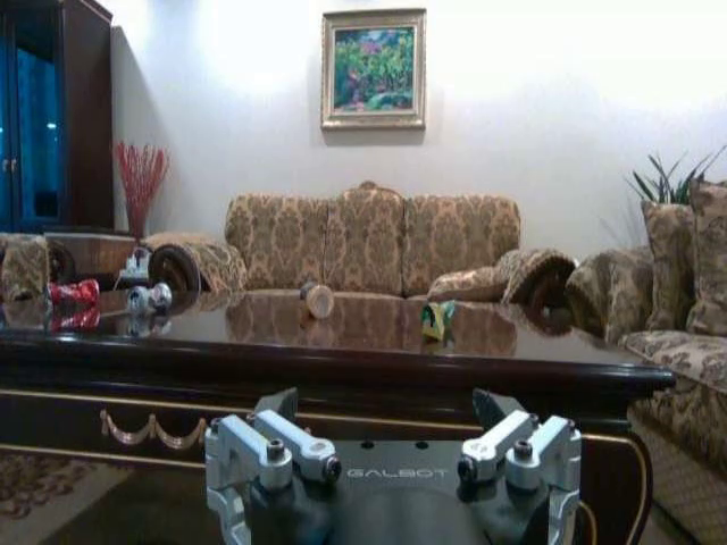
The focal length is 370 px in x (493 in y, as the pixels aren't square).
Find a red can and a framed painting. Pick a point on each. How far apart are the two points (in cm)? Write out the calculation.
Red can: at (84, 292), depth ~ 106.0 cm
Framed painting: at (375, 67), depth ~ 268.2 cm
Gap in the image plane ~ 148.1 cm
Depth gap = 268.2 - 106.0 = 162.2 cm
Distance = sqrt(gap in the image plane**2 + depth gap**2) = sqrt(148.1**2 + 162.2**2) = 219.6 cm
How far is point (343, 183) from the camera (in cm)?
274.0
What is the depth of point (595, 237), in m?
2.509
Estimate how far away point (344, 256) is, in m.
2.422
